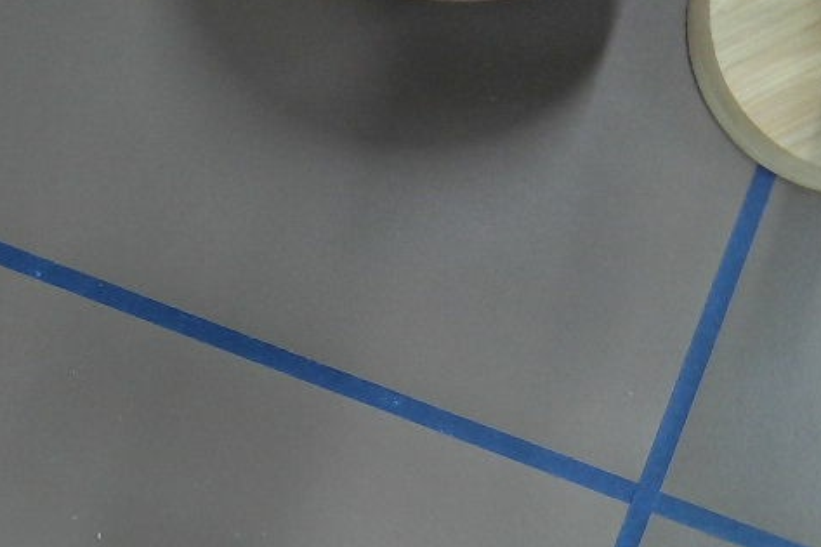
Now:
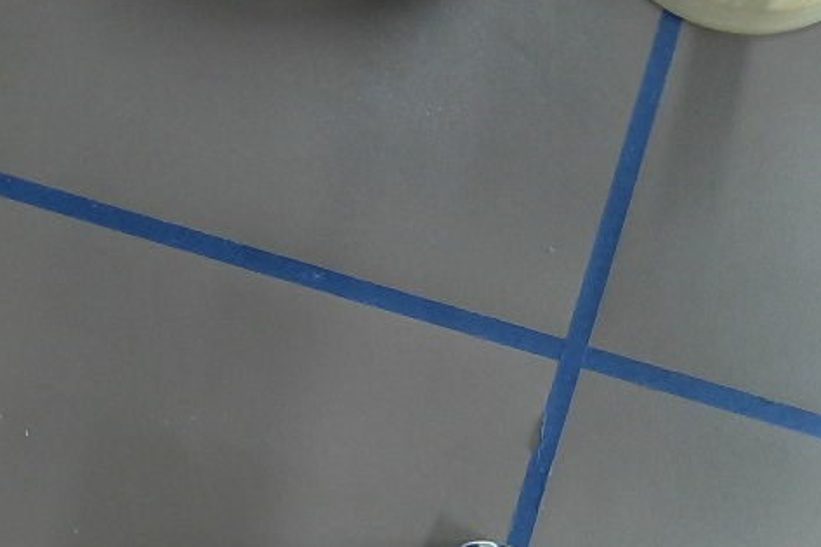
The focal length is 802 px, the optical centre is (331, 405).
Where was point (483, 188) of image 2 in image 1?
[567, 327]
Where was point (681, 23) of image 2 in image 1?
[774, 179]
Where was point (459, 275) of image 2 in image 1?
[537, 411]
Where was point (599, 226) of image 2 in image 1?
[679, 373]
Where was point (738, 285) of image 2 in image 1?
[813, 442]
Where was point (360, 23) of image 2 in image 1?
[457, 155]
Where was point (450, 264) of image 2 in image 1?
[529, 400]
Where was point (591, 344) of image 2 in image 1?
[662, 490]
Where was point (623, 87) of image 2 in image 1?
[713, 238]
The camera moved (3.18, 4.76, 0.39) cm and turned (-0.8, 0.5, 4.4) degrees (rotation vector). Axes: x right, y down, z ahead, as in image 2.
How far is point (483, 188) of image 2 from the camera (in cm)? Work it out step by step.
In image 1: (567, 327)
Lens distortion: small
Without the rotation = (567, 327) rotated by (0.8, -0.5, -4.4) degrees = (553, 298)
Shift in y = 298 - 188 = 110 px
Pixels from centre = 298 - 405 = -107 px
Depth = (focal length * move down - pixels from centre * move ahead) / shift = (802 * 4.76 - (-107) * 0.39) / 110 = (3817.52 - (-41.73)) / 110 = 3859.25 / 110 = 35.1 cm
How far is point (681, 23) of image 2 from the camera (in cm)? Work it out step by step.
In image 1: (774, 179)
Lens distortion: small
Without the rotation = (774, 179) rotated by (0.8, -0.5, -4.4) degrees = (748, 135)
Shift in y = 135 - 23 = 112 px
Pixels from centre = 135 - 405 = -270 px
Depth = (focal length * move down - pixels from centre * move ahead) / shift = (802 * 4.76 - (-270) * 0.39) / 112 = (3817.52 - (-105.3)) / 112 = 3922.82 / 112 = 35.0 cm
